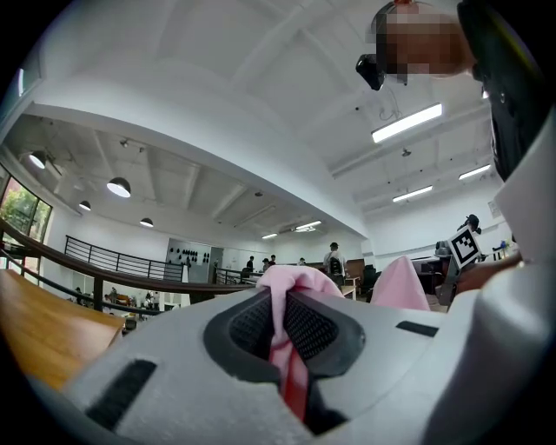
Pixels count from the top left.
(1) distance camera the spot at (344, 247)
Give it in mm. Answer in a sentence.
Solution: The distance between the lens and the spot at (344, 247) is 5312 millimeters.
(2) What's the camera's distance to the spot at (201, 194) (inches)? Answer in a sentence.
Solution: The camera is separated from the spot at (201, 194) by 184.8 inches.
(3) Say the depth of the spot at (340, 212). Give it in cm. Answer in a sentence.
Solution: The spot at (340, 212) lies at roughly 302.0 centimeters from the camera.
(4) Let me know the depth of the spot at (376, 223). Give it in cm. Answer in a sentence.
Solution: The spot at (376, 223) sits 447.2 centimeters from the camera.
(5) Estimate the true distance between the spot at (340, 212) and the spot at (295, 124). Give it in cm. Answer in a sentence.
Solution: Measured point to point, the spot at (340, 212) and the spot at (295, 124) are 221.9 centimeters apart.
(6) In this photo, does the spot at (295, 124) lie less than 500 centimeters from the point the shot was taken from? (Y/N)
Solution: Y
